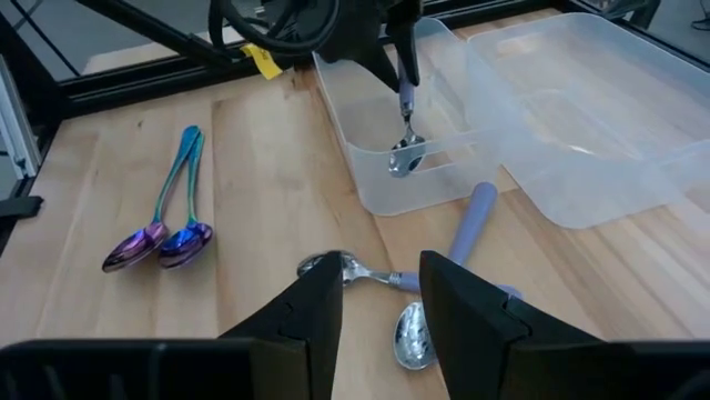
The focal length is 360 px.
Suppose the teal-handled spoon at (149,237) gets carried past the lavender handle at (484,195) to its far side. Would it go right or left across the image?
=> Right
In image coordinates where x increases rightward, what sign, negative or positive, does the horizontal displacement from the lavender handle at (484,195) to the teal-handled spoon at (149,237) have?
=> Negative
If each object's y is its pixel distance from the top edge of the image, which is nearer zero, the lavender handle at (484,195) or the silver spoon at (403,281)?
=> The lavender handle
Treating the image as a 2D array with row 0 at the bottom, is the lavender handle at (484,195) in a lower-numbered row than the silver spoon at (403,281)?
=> No
